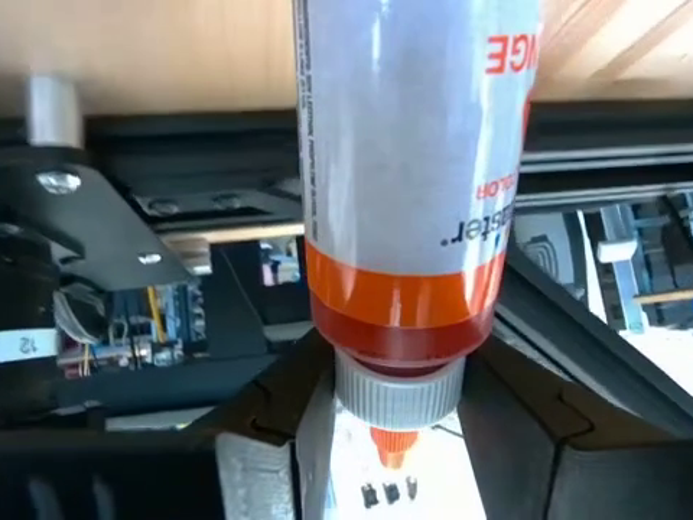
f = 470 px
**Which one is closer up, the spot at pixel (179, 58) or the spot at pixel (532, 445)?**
spot at pixel (532, 445)

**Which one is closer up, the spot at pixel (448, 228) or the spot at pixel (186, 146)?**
spot at pixel (448, 228)

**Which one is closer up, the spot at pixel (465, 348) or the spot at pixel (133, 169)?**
spot at pixel (465, 348)

